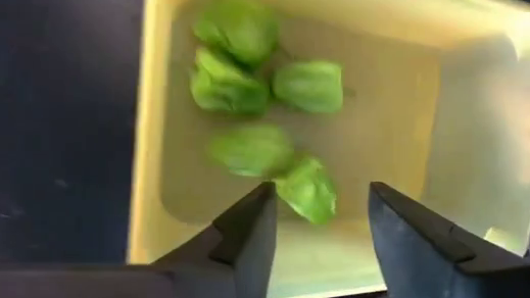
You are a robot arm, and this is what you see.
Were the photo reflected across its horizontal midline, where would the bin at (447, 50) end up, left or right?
right
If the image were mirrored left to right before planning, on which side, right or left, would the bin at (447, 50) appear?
left
